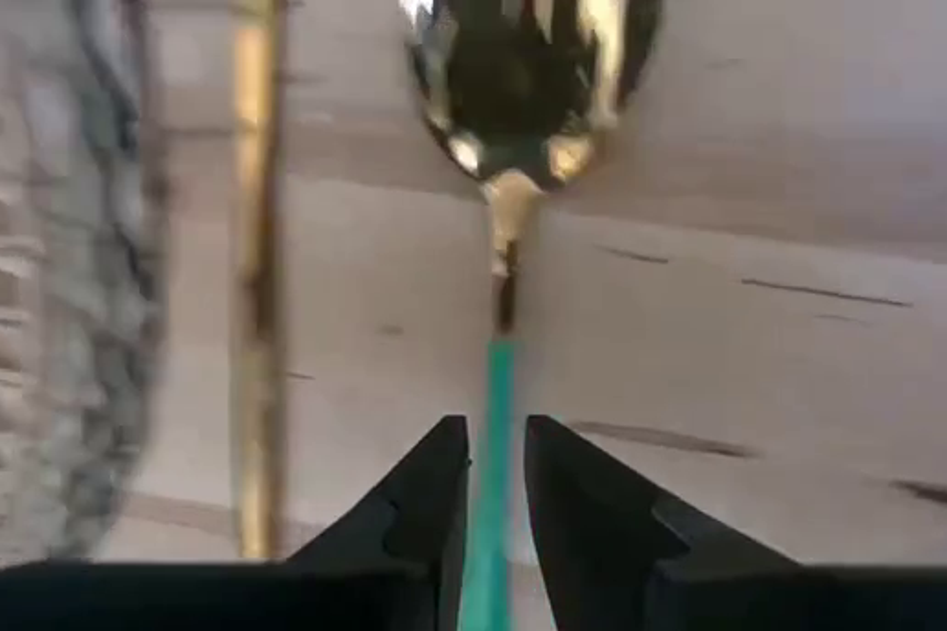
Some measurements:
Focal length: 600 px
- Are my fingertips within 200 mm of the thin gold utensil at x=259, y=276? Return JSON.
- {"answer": true}
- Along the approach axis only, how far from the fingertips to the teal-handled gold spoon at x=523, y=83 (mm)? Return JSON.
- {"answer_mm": 21}
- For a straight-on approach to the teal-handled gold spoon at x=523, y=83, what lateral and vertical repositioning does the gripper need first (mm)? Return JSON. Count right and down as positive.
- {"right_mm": 6, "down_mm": -61}
